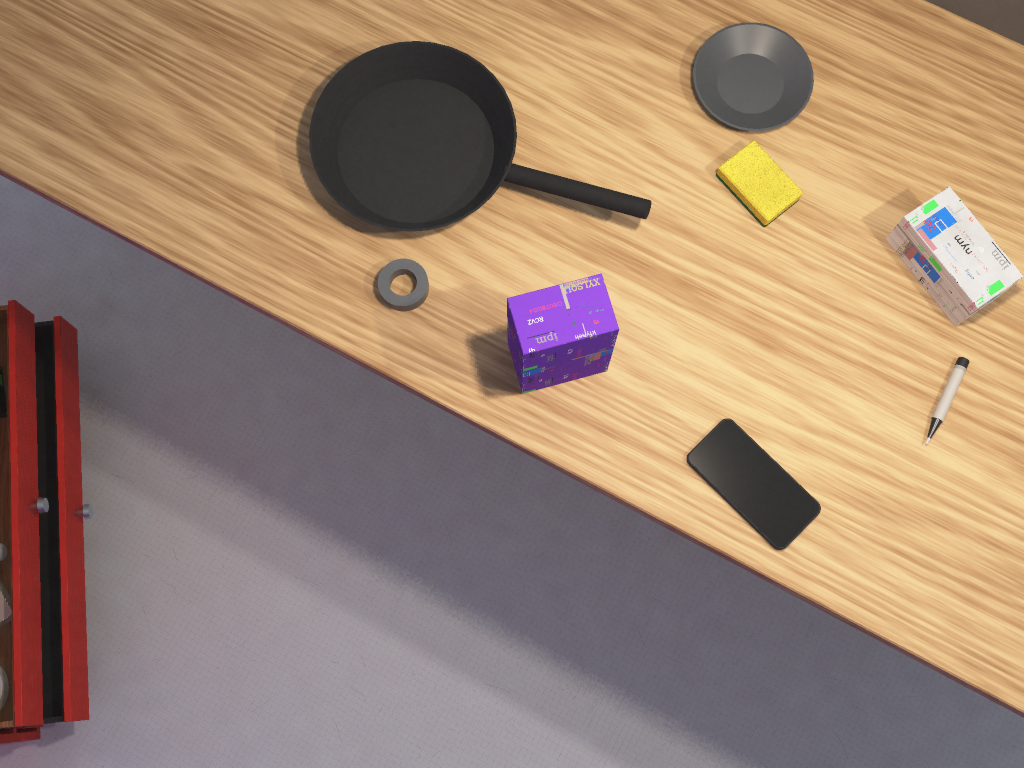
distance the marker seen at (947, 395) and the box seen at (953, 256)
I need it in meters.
~0.15 metres

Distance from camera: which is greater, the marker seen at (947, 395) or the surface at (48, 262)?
the surface at (48, 262)

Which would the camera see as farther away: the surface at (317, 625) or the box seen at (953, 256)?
the surface at (317, 625)

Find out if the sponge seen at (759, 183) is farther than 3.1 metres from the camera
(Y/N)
N

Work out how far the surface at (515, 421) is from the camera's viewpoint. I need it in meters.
~1.33 metres

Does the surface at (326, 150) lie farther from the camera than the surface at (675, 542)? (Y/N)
N

